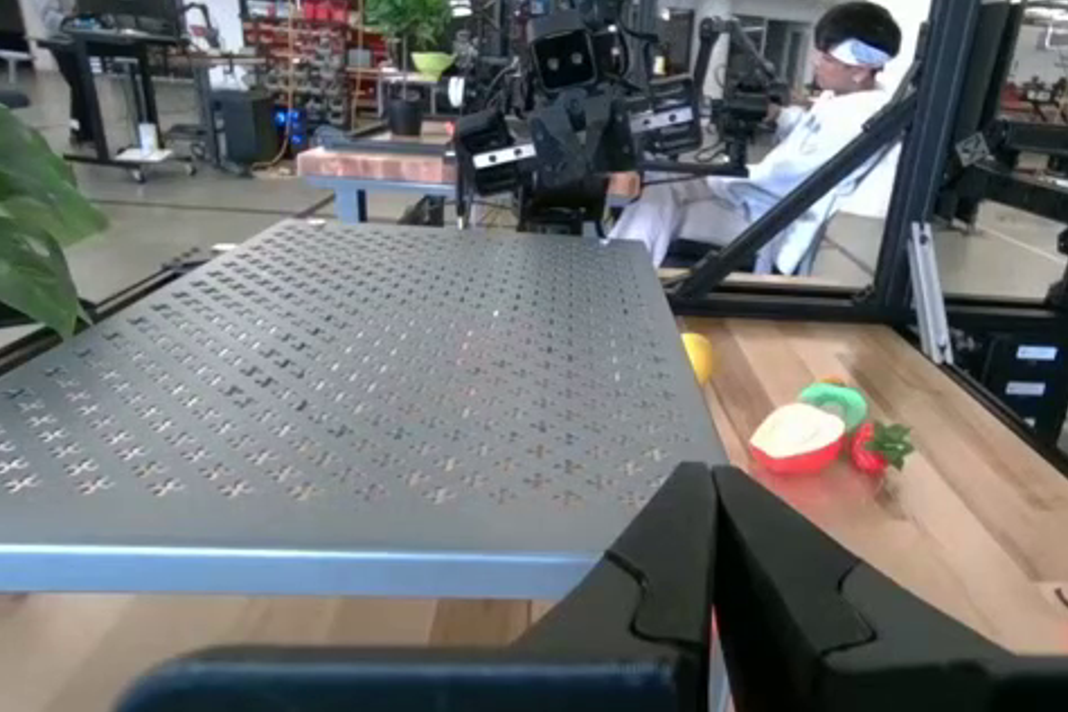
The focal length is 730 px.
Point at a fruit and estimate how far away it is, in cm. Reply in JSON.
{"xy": [798, 438], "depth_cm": 49.5}
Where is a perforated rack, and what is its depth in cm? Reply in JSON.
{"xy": [136, 465], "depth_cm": 19.0}
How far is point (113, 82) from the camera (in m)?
4.126
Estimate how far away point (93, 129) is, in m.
4.080
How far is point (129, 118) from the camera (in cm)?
419.2
